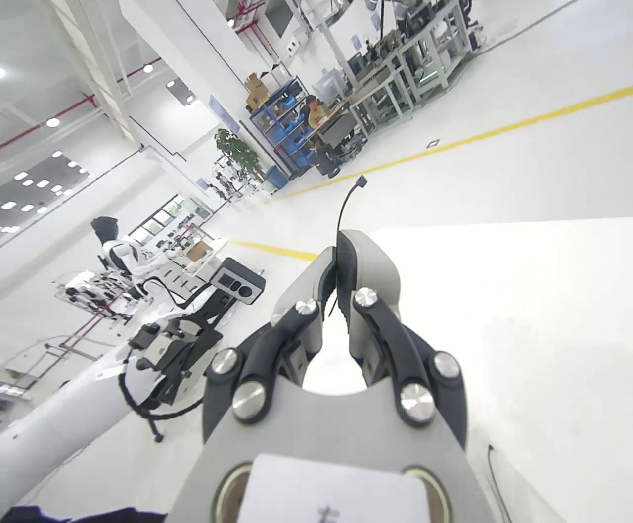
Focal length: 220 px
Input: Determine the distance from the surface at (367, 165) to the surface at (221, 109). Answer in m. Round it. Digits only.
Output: 3.6
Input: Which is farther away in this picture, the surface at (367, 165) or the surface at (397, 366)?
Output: surface at (367, 165)
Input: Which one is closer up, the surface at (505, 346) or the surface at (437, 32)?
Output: surface at (505, 346)
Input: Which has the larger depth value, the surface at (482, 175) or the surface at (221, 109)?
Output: surface at (221, 109)
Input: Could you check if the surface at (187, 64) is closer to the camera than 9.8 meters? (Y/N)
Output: Y
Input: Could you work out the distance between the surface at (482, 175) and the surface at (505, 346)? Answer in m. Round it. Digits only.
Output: 1.6
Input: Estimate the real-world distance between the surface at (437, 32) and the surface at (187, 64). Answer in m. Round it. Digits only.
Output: 4.2
